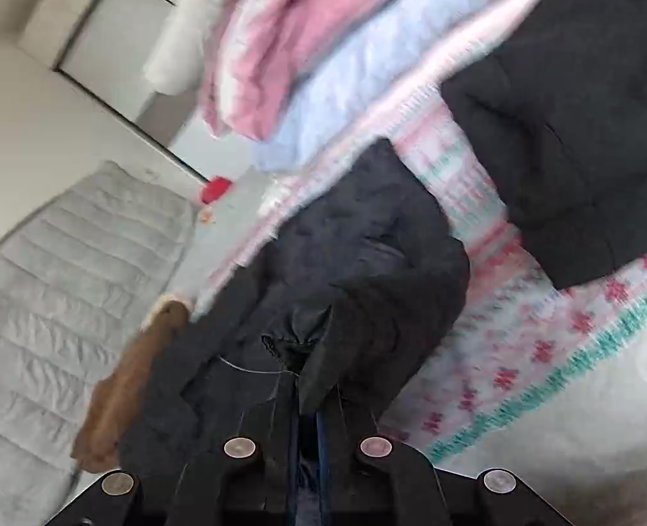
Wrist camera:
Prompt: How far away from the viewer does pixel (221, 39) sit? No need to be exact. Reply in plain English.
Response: Close to 68 cm.

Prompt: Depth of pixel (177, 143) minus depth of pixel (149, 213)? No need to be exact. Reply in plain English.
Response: 62 cm behind.

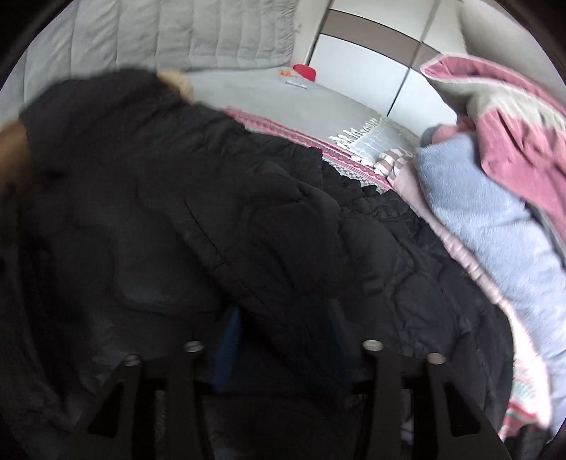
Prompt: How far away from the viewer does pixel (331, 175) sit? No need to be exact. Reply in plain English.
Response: Close to 28 cm.

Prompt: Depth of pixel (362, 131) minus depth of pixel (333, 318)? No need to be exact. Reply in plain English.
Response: 37 cm behind.

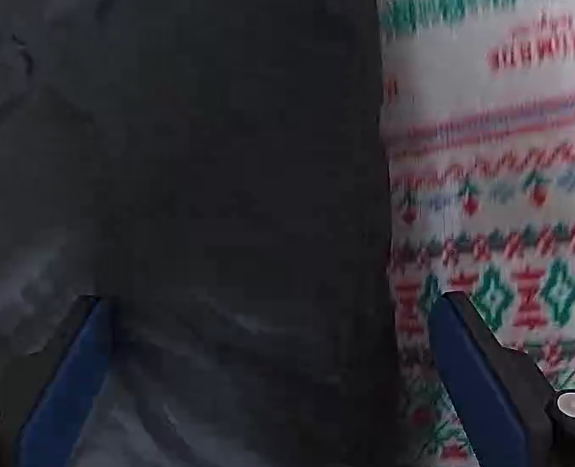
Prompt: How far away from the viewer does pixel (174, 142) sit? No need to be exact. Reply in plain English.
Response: Close to 16 cm.

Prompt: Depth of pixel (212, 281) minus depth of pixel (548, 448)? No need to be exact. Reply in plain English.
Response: 7 cm behind.

